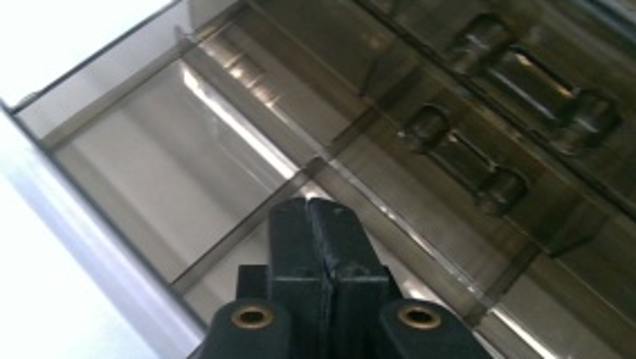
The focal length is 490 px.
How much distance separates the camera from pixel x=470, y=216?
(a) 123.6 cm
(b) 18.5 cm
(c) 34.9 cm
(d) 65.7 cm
(b) 18.5 cm
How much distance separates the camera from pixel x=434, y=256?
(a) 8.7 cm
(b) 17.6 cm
(b) 17.6 cm
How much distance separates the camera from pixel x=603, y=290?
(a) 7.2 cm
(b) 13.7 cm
(b) 13.7 cm
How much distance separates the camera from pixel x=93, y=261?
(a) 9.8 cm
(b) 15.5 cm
(b) 15.5 cm
